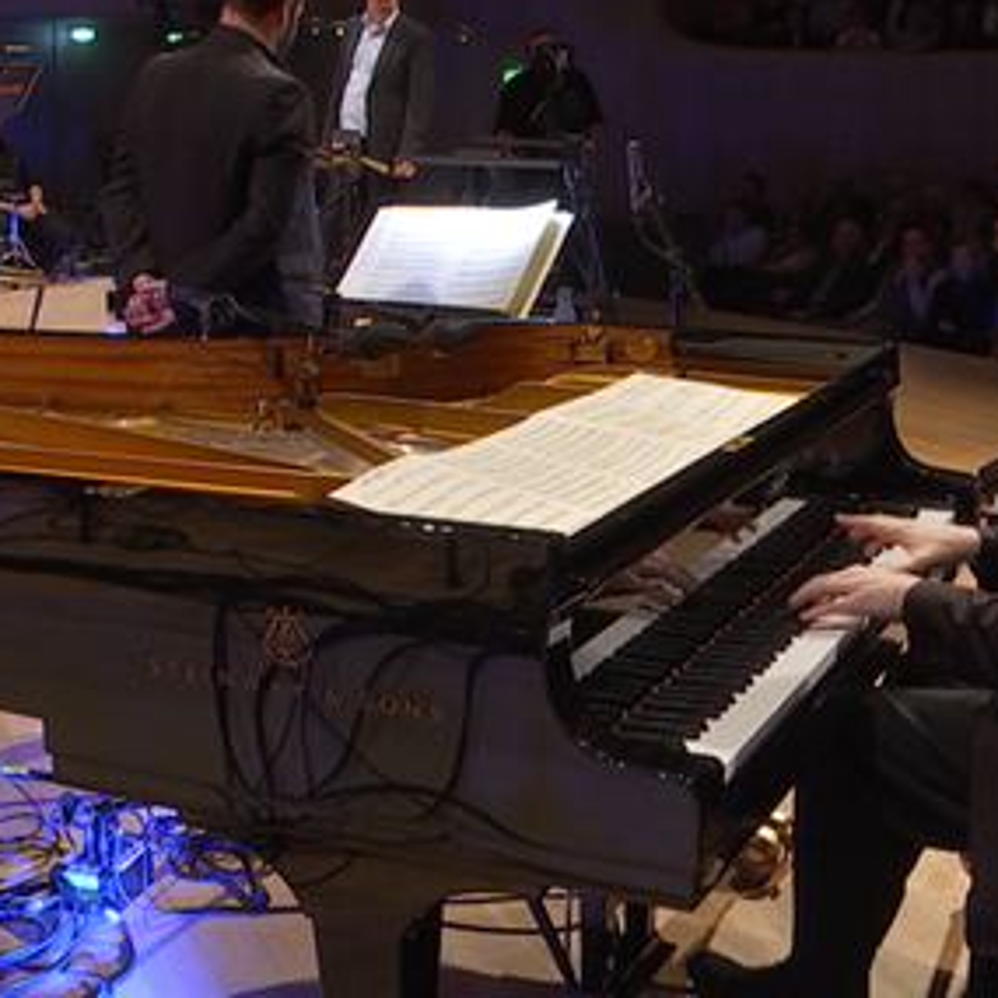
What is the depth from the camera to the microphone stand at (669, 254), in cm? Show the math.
Edge pixels: (640, 179), (689, 319)
Physical size parallel to the image plane: about 35.8 cm
Apparent size = sqrt((689 - 640)^2 + (319 - 179)^2) = 148 px
Focal length: about 1660 px
Depth = focal length * physical size / apparent size = 1660 * 35.8 / 148 = 401.5 cm
